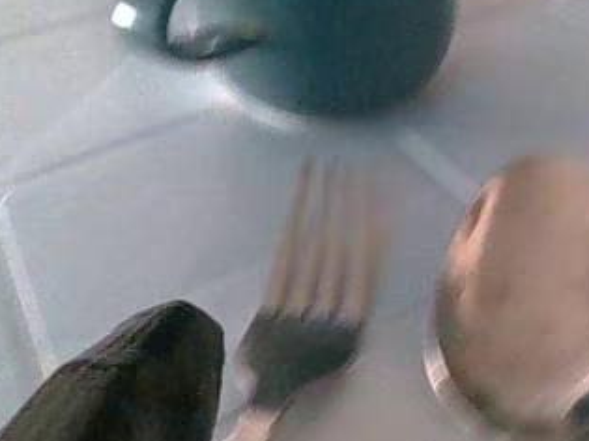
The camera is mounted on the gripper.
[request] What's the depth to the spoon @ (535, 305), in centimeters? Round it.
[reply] 13 centimeters
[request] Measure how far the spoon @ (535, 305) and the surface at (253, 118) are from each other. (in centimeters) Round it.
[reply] 11 centimeters
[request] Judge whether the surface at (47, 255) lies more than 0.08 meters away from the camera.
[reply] yep
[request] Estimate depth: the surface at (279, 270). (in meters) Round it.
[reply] 0.16 meters
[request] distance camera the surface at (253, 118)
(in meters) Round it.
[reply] 0.21 meters
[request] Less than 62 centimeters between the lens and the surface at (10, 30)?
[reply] yep
